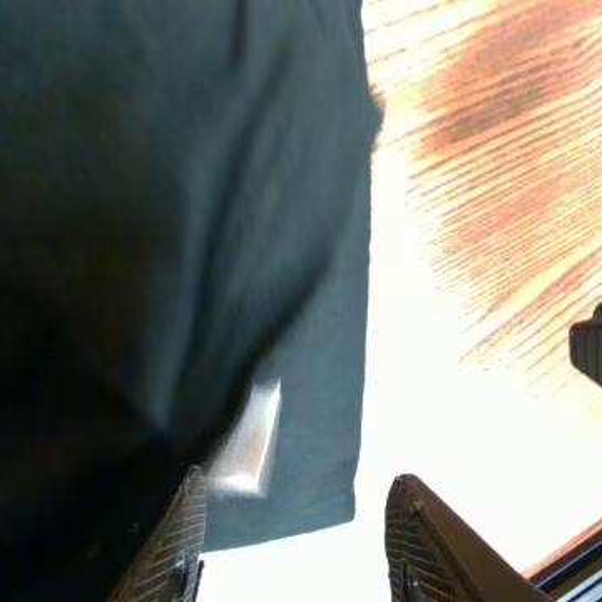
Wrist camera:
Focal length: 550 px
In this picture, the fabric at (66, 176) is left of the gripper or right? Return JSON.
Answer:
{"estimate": "left"}
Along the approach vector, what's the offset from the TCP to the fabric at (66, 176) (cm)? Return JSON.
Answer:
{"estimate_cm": 9.6}
